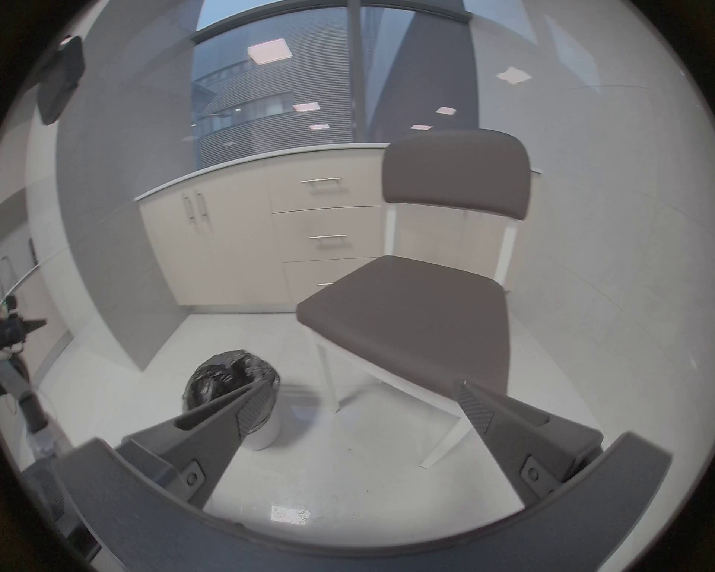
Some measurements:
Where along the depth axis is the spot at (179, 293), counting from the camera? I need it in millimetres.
904 mm

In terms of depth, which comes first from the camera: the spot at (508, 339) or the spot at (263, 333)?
The spot at (508, 339)

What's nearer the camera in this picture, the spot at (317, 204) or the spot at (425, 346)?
The spot at (425, 346)

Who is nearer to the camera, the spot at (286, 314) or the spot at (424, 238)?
The spot at (424, 238)

